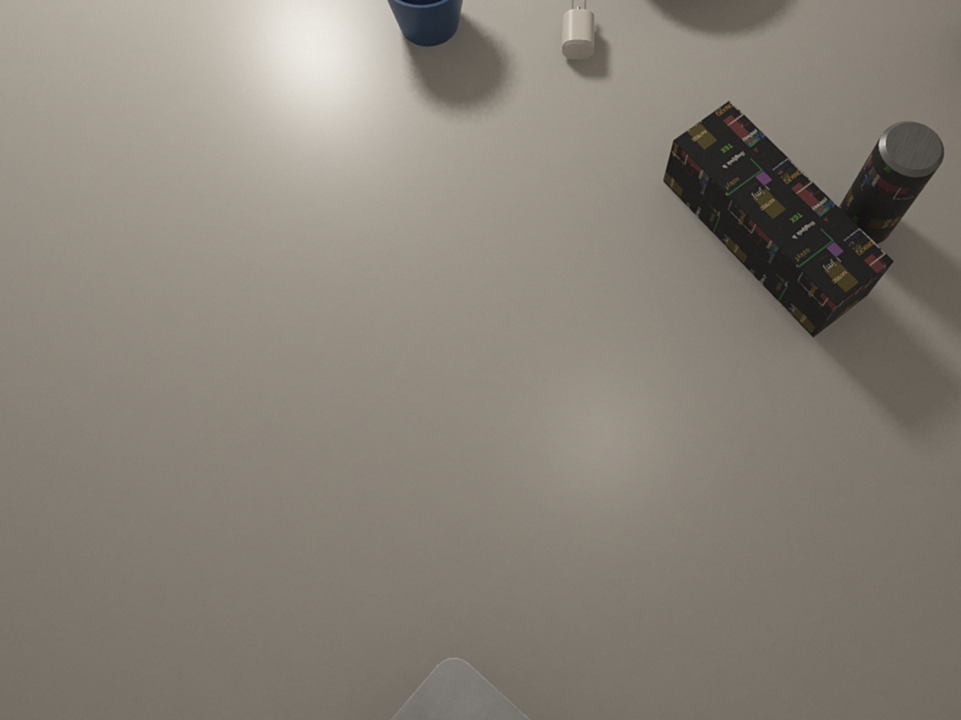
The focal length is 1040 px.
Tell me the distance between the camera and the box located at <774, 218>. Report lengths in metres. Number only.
0.907

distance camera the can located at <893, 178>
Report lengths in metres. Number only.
0.865

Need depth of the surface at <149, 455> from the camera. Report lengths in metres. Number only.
0.930

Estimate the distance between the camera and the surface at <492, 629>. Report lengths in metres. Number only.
0.867

